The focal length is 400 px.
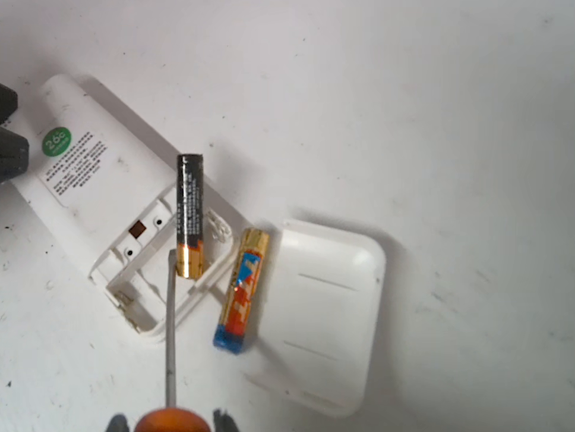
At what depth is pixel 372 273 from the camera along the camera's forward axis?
0.151 m

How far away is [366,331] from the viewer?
14.5 centimetres

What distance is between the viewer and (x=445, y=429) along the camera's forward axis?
0.136 metres

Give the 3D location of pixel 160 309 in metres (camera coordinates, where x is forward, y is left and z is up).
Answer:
(0.146, 0.048, -0.033)

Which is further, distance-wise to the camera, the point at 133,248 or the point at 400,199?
the point at 400,199

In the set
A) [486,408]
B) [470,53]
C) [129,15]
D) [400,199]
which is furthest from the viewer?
[129,15]

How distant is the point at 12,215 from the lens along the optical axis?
16.7 cm

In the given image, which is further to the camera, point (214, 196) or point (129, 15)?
point (129, 15)

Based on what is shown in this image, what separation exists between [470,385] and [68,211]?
0.148 metres

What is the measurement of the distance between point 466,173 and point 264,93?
0.084 metres

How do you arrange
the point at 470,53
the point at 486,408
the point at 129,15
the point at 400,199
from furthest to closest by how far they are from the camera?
the point at 129,15 > the point at 470,53 > the point at 400,199 > the point at 486,408

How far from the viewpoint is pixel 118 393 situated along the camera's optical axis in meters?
0.138

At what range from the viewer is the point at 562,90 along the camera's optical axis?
0.592ft

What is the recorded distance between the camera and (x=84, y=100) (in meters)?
0.171

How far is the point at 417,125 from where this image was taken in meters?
0.177

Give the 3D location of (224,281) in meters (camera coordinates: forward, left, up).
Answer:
(0.153, 0.025, -0.023)

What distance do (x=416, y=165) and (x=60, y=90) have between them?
0.161 meters

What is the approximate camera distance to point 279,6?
209 millimetres

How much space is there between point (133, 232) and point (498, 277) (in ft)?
0.403

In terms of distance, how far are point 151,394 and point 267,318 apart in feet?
0.161

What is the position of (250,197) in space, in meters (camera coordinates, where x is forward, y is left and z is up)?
(0.167, 0.016, 0.007)

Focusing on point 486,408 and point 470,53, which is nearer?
point 486,408

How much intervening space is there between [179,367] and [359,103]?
0.406 feet
